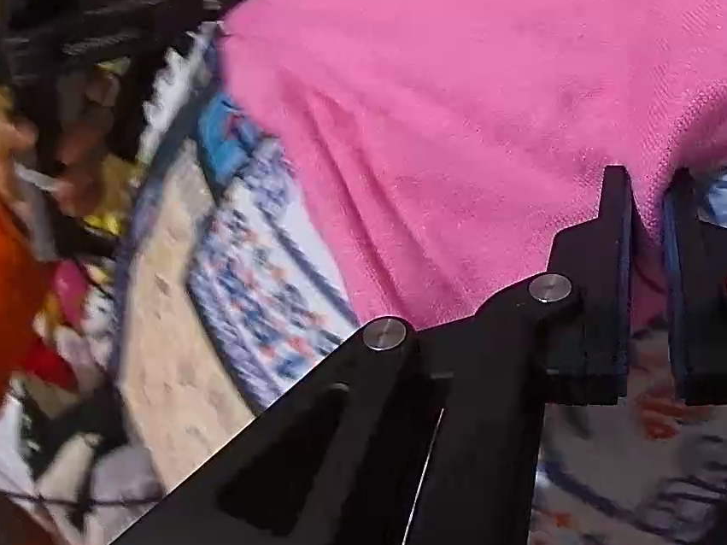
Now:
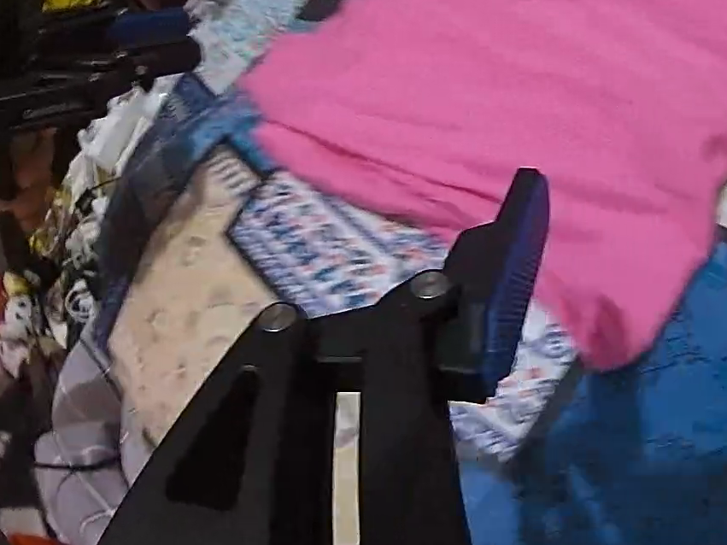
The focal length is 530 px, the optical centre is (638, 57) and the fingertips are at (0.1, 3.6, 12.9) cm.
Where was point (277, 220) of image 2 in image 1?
[230, 271]
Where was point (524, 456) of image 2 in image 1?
out of view
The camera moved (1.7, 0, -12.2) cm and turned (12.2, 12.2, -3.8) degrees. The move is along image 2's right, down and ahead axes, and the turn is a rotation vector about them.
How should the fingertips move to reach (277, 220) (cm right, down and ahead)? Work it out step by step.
In image 1: (230, 271)
Lens distortion: too large to triangulate
Estimated depth ≈ 19.4 cm
Right of the camera ≈ -16.6 cm
Down from the camera ≈ 7.5 cm
Offset = (right, down, depth) − fingertips = (-16.6, 7.5, 19.4) − (0.1, 3.6, 12.9) = (-16.7, 3.9, 6.5) cm
Would the fingertips close on that exact spot? no
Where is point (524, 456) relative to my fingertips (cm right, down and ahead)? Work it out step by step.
In image 1: out of view, so can't triangulate
Estimated depth ≈ 14.6 cm
Right of the camera ≈ -4.0 cm
Down from the camera ≈ 14.2 cm
Offset = (right, down, depth) − fingertips = (-4.0, 14.2, 14.6) − (0.1, 3.6, 12.9) = (-4.1, 10.6, 1.7) cm
Would the fingertips close on that exact spot? no
